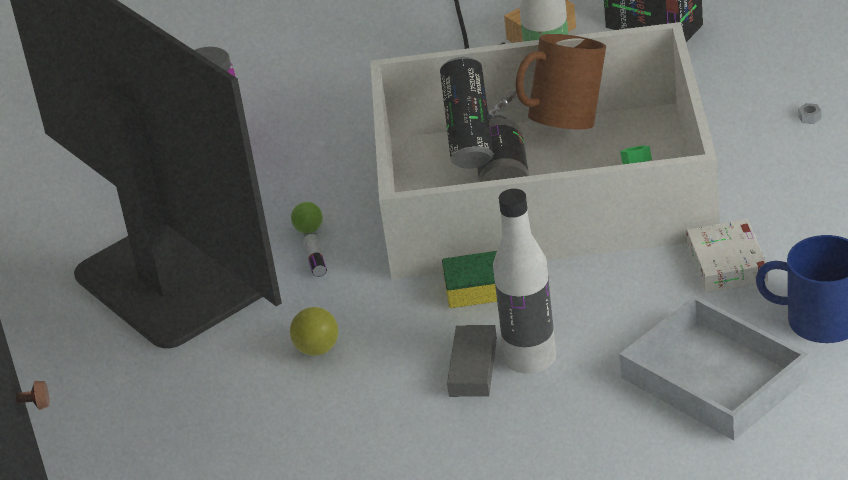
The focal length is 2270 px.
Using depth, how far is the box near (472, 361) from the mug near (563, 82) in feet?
Estimated: 1.4 feet.
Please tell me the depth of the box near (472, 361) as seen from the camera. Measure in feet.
It's about 8.5 feet away.
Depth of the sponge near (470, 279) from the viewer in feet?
Looks like 8.8 feet.
